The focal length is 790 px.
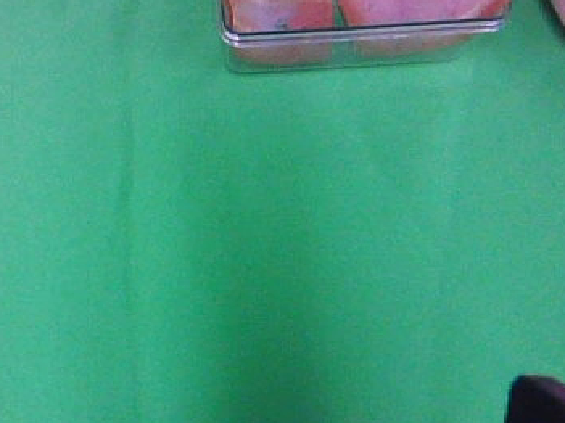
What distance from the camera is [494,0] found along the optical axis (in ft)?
1.260

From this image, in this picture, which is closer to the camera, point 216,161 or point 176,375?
point 176,375

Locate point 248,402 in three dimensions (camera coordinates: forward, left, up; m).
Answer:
(0.368, 0.016, -0.089)

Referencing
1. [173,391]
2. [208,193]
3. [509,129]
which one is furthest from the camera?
[509,129]

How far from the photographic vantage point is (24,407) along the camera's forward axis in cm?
35.4

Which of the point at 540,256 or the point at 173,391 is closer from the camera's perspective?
the point at 173,391

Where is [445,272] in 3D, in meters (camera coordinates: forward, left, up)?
(0.395, -0.077, -0.030)

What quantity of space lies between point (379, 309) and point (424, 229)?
0.046 metres

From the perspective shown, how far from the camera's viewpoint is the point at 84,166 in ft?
1.267

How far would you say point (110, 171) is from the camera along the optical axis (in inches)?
15.24

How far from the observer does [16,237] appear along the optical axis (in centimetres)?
37.3

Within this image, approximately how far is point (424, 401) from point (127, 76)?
215 millimetres

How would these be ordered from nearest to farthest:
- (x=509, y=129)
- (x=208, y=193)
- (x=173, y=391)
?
(x=173, y=391)
(x=208, y=193)
(x=509, y=129)

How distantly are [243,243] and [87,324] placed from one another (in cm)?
8.4

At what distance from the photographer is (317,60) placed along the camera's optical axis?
1.334 feet

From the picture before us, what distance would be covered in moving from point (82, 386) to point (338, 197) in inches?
6.06

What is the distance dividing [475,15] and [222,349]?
0.196 meters

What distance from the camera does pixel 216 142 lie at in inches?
15.68

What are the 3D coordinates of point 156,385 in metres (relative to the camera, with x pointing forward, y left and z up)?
(0.364, 0.058, -0.081)

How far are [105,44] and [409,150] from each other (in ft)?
0.538

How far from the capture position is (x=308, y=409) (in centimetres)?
37.1

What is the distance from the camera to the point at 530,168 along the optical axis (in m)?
0.415

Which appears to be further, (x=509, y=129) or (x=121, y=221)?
(x=509, y=129)
